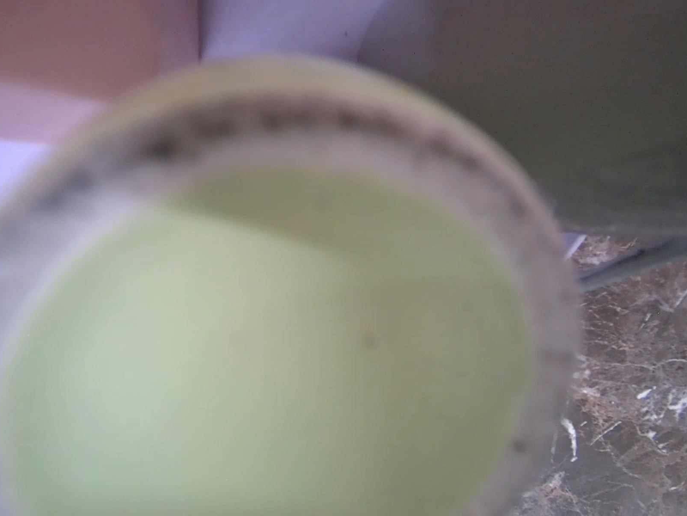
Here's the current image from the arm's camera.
Query: Which has the lower depth value, the spot at pixel column 658, row 486 or the spot at pixel column 661, row 389? Use a full sentence.
Result: Weighing the spot at pixel column 658, row 486 against the spot at pixel column 661, row 389 for camera distance, the nearer is the spot at pixel column 661, row 389.
Query: Is the spot at pixel column 631, row 326 nearer the camera than the spot at pixel column 629, row 452, or is it the reverse? Use a full sentence.
Result: Of the spot at pixel column 631, row 326 and the spot at pixel column 629, row 452, the shallower in depth is the spot at pixel column 631, row 326.
Query: Depth estimate for the spot at pixel column 633, row 341, please. Use a full sentence.
Result: In this image, the depth of the spot at pixel column 633, row 341 is roughly 19.7cm.
Query: Quick check: how far is the spot at pixel column 624, row 469 from the spot at pixel column 631, row 326? Use a full sentence.
Result: Measured in 3D, the distance from the spot at pixel column 624, row 469 to the spot at pixel column 631, row 326 is 14.1cm.
Query: Looking at this photo, what's the depth of the spot at pixel column 624, row 469? Use a full sentence.
Result: The spot at pixel column 624, row 469 sits 24.6cm from the camera.
Query: Range to the spot at pixel column 569, row 455? Use a full sentence.
Result: From the viewpoint of this photo, the spot at pixel column 569, row 455 is 22.5cm away.
Query: In three-dimensional space, how far apart are the spot at pixel column 629, row 452 and the spot at pixel column 661, row 389? Use a full sentence.
Result: The spot at pixel column 629, row 452 and the spot at pixel column 661, row 389 are 5.8cm apart.
